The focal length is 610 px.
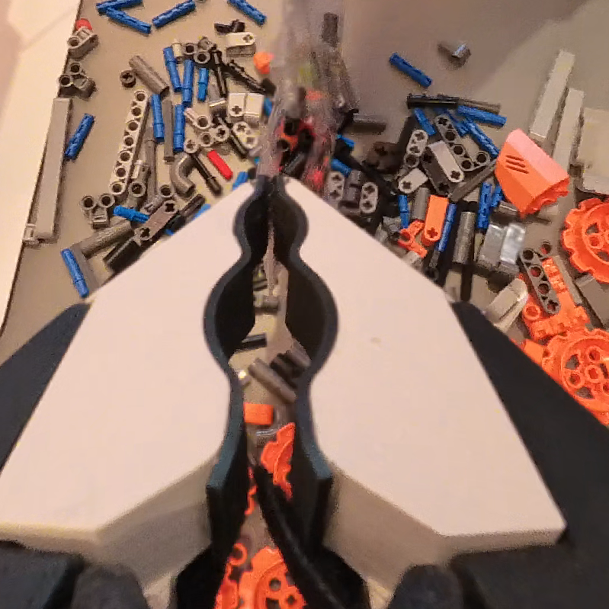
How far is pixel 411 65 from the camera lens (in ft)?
0.992

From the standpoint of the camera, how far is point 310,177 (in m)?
0.196

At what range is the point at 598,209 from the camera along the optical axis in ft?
0.913

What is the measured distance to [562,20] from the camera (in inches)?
12.36

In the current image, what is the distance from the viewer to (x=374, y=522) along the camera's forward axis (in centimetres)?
7.0

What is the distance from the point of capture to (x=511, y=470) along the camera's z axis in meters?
0.073

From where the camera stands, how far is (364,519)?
0.070 metres

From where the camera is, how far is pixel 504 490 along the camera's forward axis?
0.233ft

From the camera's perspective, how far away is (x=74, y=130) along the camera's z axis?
28.6 centimetres
